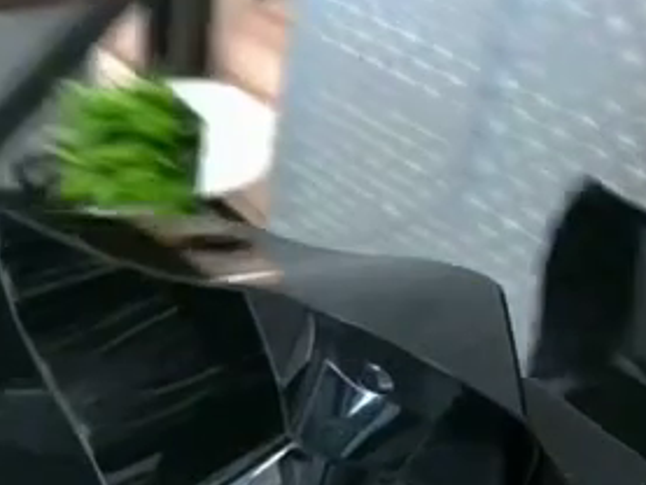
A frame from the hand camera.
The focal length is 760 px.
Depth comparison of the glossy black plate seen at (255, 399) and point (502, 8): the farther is point (502, 8).
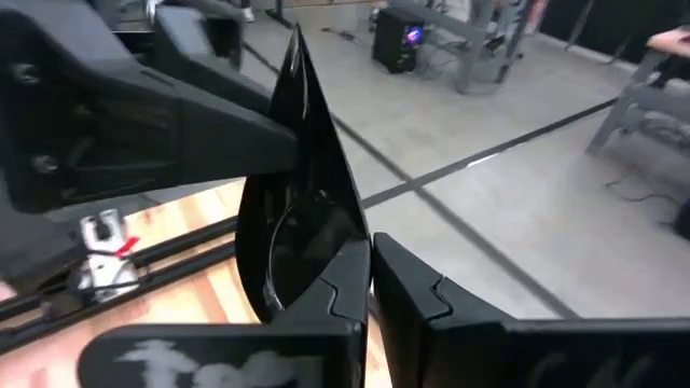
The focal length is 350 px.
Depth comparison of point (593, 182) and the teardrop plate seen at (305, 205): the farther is point (593, 182).
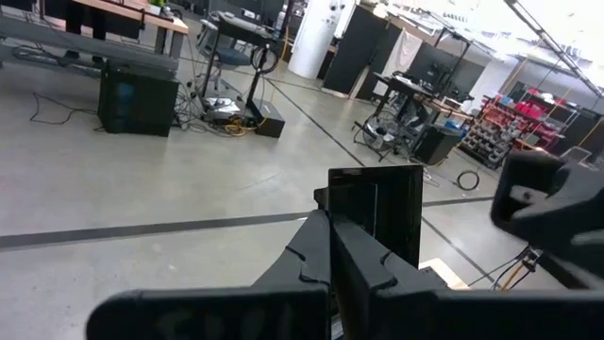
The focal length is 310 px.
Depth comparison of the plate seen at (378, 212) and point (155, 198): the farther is point (155, 198).
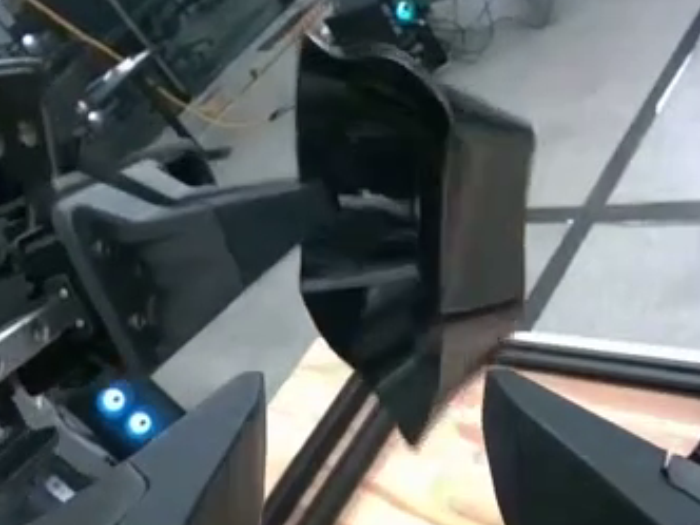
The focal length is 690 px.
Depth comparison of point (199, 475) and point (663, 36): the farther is point (663, 36).
